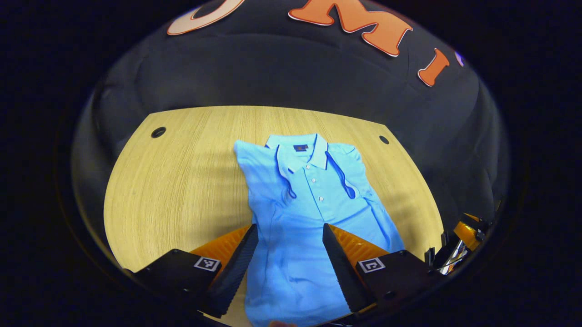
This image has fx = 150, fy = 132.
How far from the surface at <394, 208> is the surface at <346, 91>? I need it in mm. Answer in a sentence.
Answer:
The segment joining the surface at <346, 91> and the surface at <394, 208> has a length of 460 mm.
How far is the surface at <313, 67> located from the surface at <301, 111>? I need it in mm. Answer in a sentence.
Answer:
A straight line from the surface at <313, 67> to the surface at <301, 111> would be 205 mm long.
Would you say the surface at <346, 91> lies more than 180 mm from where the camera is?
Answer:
Yes.
